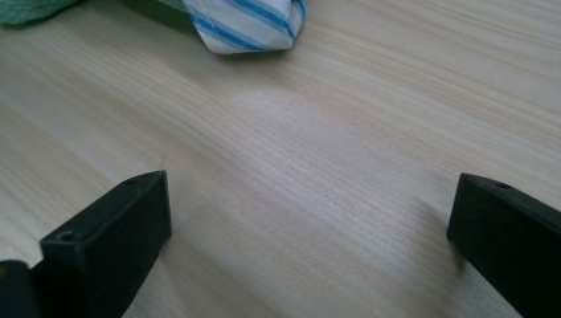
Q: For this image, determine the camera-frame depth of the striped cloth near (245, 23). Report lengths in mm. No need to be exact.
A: 116 mm
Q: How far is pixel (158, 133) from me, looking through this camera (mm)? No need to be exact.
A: 116 mm
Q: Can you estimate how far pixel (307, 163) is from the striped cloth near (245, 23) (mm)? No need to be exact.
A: 62 mm
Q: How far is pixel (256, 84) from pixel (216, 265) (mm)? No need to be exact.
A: 76 mm
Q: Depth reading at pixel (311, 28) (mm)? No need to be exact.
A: 143 mm
